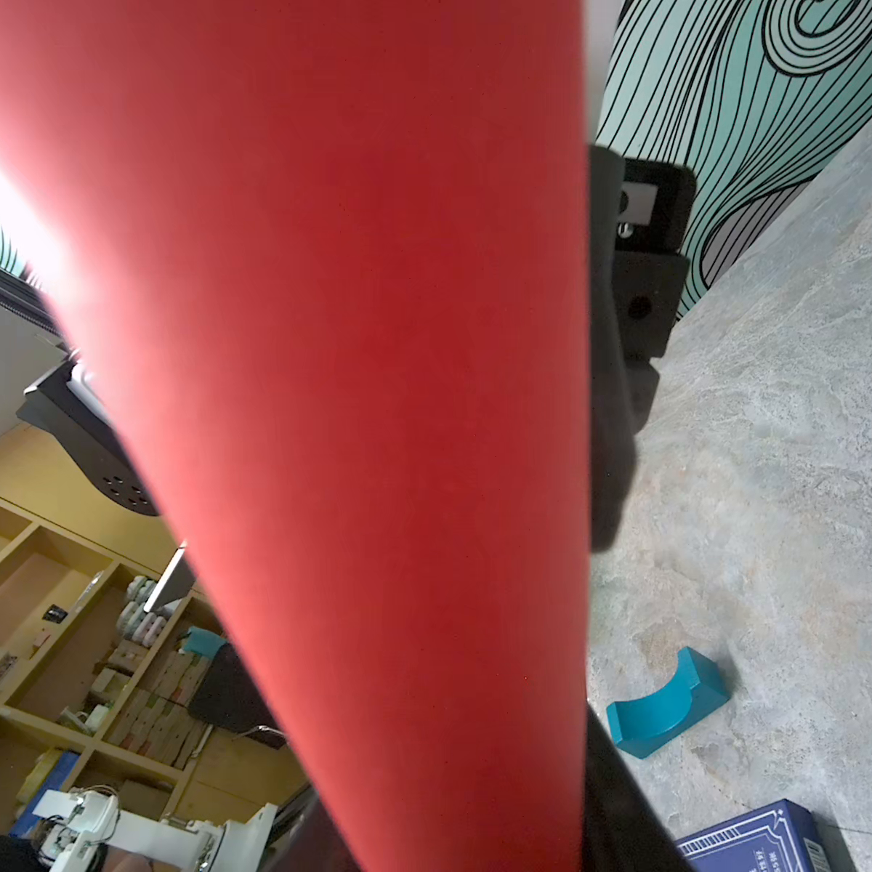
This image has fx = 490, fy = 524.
Operator: Do the fingers need to come up or go down in the wrist cam's view to aim at the teal block at (653, 719)?
Robot: Down
Operator: sideways move needed to align with the teal block at (653, 719)? I need it in metres.
Robot: Right by 0.120 m
Operator: Along the direction of approach, how far does the teal block at (653, 719) lie ahead of the tips? I need it in metres.
Robot: 0.144 m
